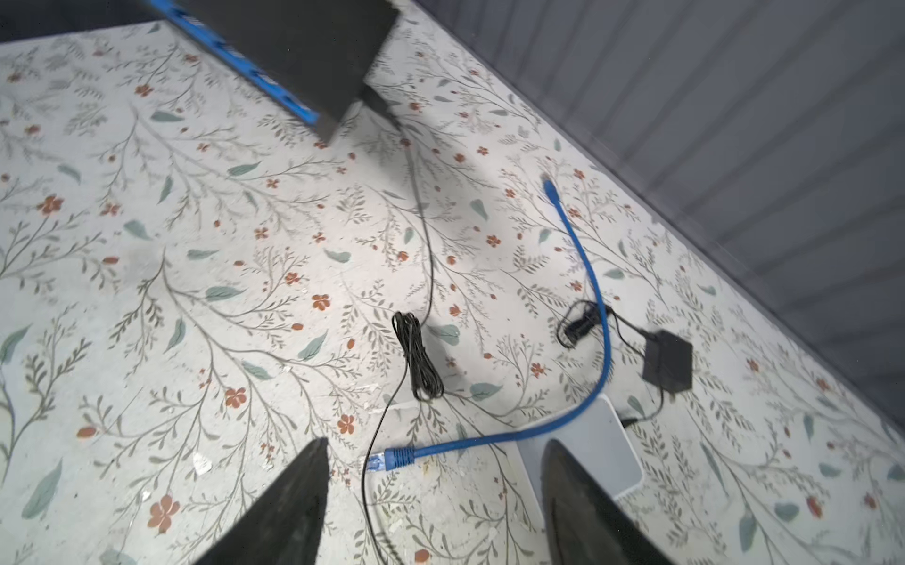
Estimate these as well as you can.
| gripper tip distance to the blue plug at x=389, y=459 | 169 millimeters. |
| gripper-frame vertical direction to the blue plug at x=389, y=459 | Down. |
